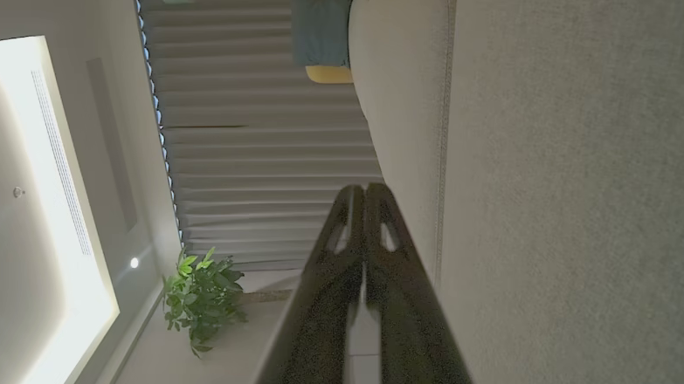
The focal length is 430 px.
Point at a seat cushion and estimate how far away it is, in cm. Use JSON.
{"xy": [405, 79], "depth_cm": 75.0}
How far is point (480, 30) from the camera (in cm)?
31.0
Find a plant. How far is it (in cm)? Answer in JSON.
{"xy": [203, 291], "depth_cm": 352.4}
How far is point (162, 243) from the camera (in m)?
4.286
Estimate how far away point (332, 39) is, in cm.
273.4
